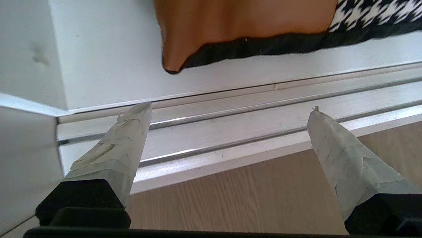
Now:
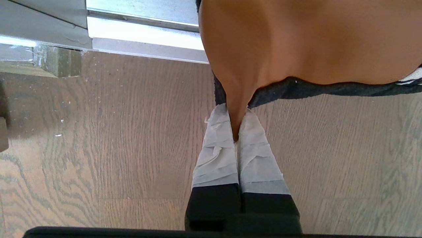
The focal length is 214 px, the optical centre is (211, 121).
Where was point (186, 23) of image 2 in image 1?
[158, 154]
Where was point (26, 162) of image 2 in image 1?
out of view
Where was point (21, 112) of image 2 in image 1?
out of view
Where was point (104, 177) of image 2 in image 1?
out of view
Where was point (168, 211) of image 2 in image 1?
out of view
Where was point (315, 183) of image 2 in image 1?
out of view
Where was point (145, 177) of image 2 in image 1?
out of view
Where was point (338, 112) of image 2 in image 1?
[317, 168]
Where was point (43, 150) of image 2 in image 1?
out of view
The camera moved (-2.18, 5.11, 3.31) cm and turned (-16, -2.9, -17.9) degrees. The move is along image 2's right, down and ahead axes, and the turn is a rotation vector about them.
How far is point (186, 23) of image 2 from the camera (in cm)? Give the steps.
In image 1: (158, 154)
Lens distortion: small
With the camera's turn undone = (158, 154) rotated by (16, 2.9, 17.9) degrees = (171, 79)
Parallax in y = 79 − 23 = 56 px
Pixels from centre = 79 − 121 = -42 px
Depth = (focal length × move down − pixels from centre × move ahead) / parallax = (214 × 5.11 − (-42) × 3.31) / 56 = (1093.54 − (-139.02)) / 56 = 1232.56 / 56 = 22.0 cm
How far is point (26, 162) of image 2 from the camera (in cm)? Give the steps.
In image 1: out of view, so can't triangulate
Depth by eye ≈ 29.7 cm
